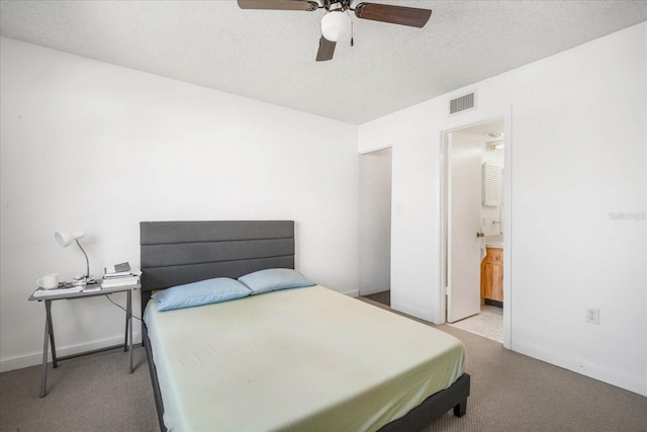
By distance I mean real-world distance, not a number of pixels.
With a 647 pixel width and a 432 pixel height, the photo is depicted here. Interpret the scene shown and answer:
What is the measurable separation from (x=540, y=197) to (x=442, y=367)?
6.19 ft

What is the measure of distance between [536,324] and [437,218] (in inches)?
55.1

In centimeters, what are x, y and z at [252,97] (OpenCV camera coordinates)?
(-87, -144, 358)

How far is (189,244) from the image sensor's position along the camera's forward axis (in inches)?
121

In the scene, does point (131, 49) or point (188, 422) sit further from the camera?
point (131, 49)

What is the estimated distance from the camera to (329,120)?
434cm

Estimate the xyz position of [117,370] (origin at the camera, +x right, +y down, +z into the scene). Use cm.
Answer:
(-171, 129, 246)

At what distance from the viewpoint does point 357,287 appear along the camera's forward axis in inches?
183

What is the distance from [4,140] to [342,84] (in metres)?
3.02

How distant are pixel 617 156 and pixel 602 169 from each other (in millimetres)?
124

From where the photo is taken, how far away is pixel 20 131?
2465 millimetres

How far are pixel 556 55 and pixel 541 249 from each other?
1.70 m

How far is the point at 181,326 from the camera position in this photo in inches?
84.7

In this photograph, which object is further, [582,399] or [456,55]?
[456,55]

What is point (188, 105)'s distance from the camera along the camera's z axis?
3193 millimetres

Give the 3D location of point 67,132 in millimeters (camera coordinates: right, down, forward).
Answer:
(-2286, -748, 2631)

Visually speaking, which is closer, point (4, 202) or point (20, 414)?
point (20, 414)

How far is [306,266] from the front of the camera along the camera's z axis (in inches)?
162

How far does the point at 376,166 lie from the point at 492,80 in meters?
2.18

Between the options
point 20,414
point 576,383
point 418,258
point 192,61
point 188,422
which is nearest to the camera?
point 188,422

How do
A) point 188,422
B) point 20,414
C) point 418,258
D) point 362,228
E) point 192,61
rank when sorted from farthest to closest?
1. point 362,228
2. point 418,258
3. point 192,61
4. point 20,414
5. point 188,422

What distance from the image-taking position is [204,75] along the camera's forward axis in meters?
3.00

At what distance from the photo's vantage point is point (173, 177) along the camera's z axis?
123 inches
